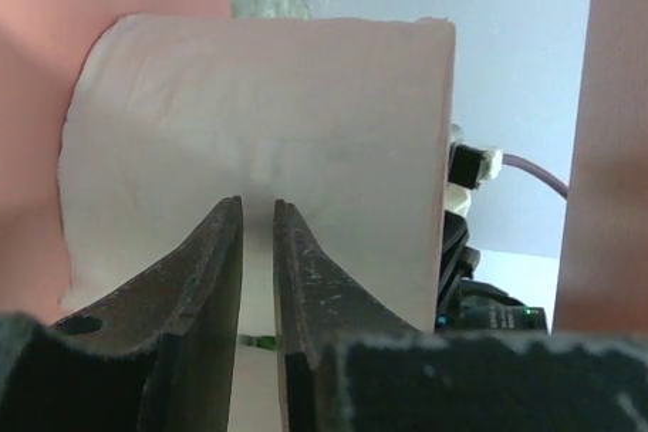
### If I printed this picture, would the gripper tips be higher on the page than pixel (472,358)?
yes

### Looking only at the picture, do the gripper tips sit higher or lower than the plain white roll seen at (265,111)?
lower

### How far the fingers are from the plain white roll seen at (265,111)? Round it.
3 centimeters

